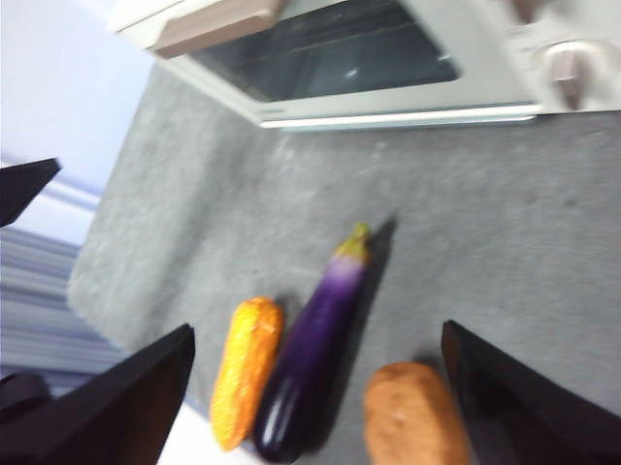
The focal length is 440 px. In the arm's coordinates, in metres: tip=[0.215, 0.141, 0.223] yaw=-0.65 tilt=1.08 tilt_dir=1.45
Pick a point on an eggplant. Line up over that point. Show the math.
Eggplant: at (312, 363)
Going straight down, the gripper lands at: (555, 406)
Offset right in the image ≈ -0.153 m
Offset up in the image ≈ 0.037 m
Image right, in the arm's axes = (cos(yaw), sin(yaw)) = (cos(-0.65), sin(-0.65)) = (0.796, -0.605)
Image up, in the arm's axes = (-sin(yaw), cos(yaw)) = (0.605, 0.796)
Move = offset right · image right + offset up · image up = -0.153 · (0.796, -0.605) + 0.037 · (0.605, 0.796) = (-0.099, 0.122) m
Goal = tip + move = (0.215, 0.141) + (-0.099, 0.122) = (0.116, 0.263) m
Length of the move = √((-0.099)² + 0.122²) = 0.157 m
Lined up already (within 0.02 m)? 0.157 ≥ 0.02, so no
